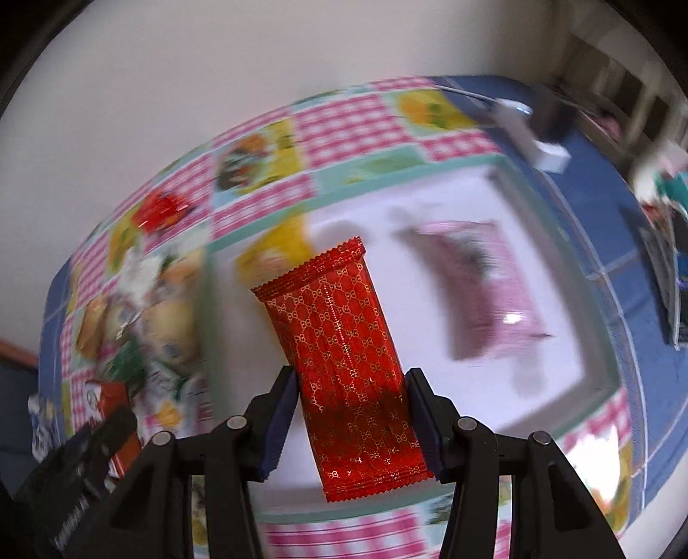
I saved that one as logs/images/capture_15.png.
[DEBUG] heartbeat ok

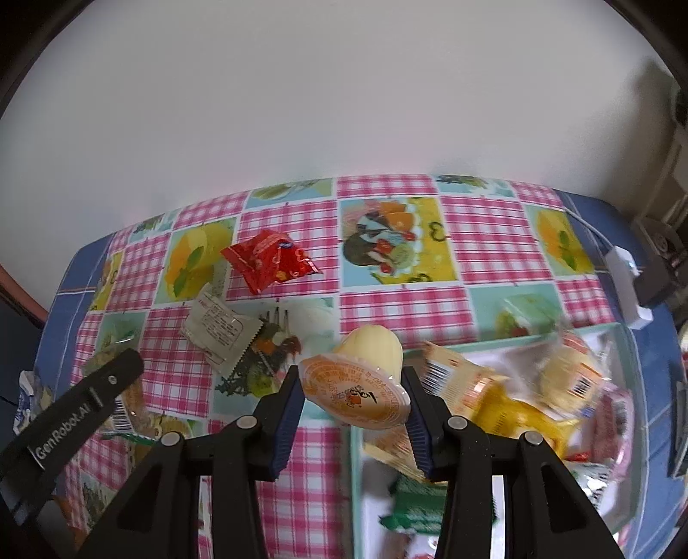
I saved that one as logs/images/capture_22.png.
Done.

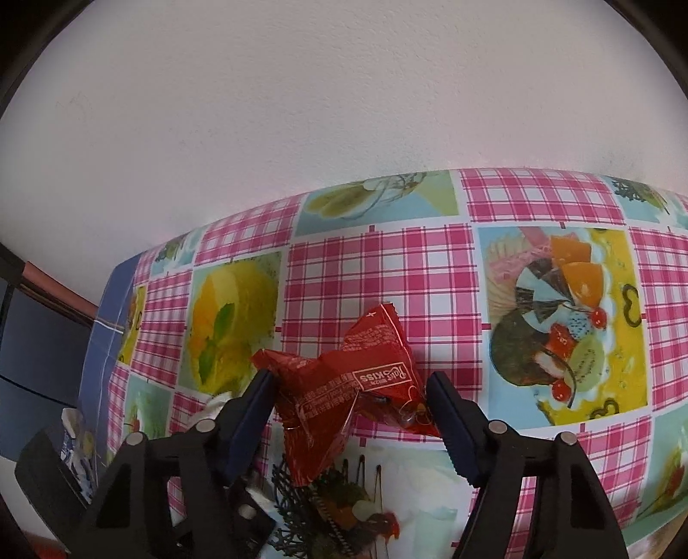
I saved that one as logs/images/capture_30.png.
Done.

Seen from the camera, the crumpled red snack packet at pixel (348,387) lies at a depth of nine centimetres.
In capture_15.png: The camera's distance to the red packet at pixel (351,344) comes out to eleven centimetres.
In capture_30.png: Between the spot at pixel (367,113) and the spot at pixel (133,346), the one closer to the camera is the spot at pixel (367,113).
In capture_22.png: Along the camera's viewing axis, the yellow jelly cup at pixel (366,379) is nine centimetres out.
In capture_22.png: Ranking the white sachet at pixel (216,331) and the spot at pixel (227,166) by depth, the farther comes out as the spot at pixel (227,166).
